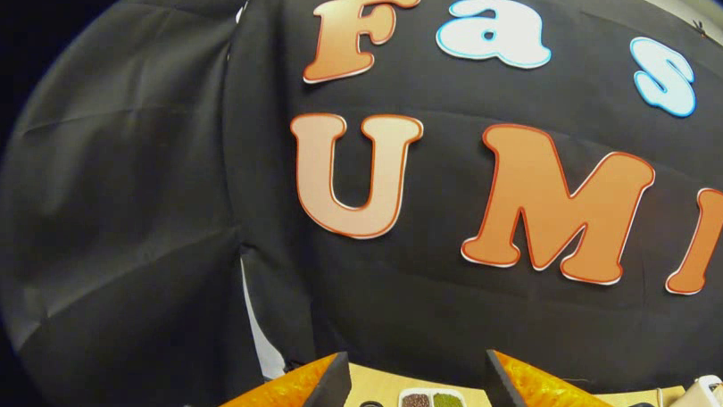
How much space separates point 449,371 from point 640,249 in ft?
1.930

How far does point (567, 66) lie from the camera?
403 millimetres

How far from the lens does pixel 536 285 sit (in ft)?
1.562

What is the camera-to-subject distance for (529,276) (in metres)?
0.480

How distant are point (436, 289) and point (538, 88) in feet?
1.726

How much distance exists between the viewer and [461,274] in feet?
1.778

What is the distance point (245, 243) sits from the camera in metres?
0.815

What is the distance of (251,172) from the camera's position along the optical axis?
0.760m

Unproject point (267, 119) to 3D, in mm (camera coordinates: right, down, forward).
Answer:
(-263, -266, 728)

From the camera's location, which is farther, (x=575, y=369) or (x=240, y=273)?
(x=240, y=273)

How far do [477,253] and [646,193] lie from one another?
0.401 m

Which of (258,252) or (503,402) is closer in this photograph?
(503,402)

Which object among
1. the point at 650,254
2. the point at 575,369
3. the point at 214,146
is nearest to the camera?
the point at 650,254

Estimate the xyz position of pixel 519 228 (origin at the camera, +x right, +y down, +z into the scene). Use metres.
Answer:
(0.295, 0.048, 0.477)

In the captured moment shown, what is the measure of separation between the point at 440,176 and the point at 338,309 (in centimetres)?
49.2

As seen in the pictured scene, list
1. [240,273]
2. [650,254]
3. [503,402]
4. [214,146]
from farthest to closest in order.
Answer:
[240,273] > [214,146] > [650,254] > [503,402]

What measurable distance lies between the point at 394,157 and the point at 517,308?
44.4 cm

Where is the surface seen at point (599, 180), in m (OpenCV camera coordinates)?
(0.437, -0.069, 0.399)

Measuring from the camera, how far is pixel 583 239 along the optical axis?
424mm

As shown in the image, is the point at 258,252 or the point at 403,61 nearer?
the point at 403,61

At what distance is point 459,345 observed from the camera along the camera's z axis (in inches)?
22.49

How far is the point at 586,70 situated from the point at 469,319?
677 mm

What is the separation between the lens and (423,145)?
0.534m
